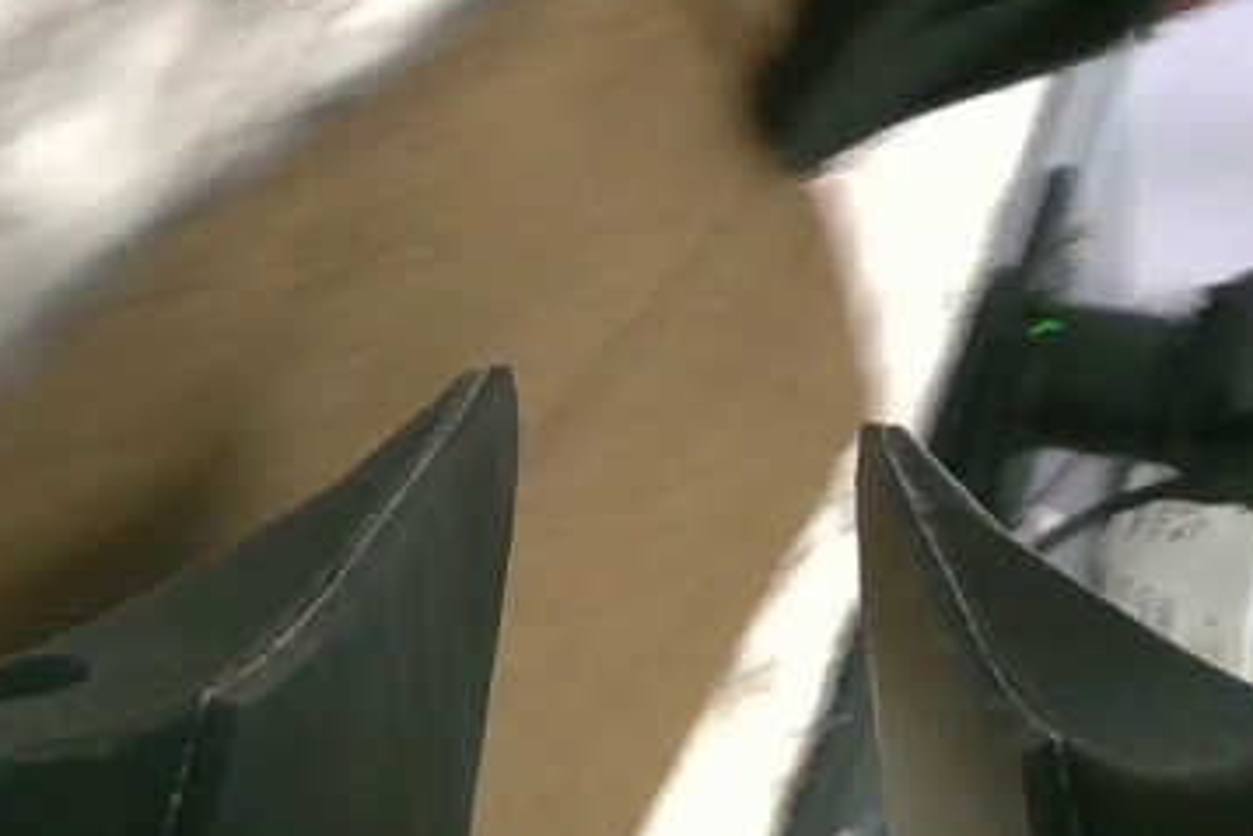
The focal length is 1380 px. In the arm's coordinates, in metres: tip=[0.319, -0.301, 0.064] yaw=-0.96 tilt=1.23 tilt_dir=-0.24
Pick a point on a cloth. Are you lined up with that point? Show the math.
Cloth: pixel (498, 194)
Where the gripper would land if it went straight down: (329, 395)
Error right in the picture ≈ 0.034 m
Error up in the picture ≈ 0.022 m
Picture right, in the arm's axes = (cos(yaw), sin(yaw)) = (cos(-0.96), sin(-0.96)) = (0.574, -0.819)
Picture up, in the arm's axes = (-sin(yaw), cos(yaw)) = (0.819, 0.574)
Move = error right × picture right + error up × picture up = 0.034 × (0.574, -0.819) + 0.022 × (0.819, 0.574) = (0.038, -0.015) m
Goal = tip + move = (0.319, -0.301) + (0.038, -0.015) = (0.357, -0.316) m
Distance to move = √(0.038² + (-0.015)²) = 0.041 m
Lined up (within 0.02 m)? 0.041 ≥ 0.02, so no
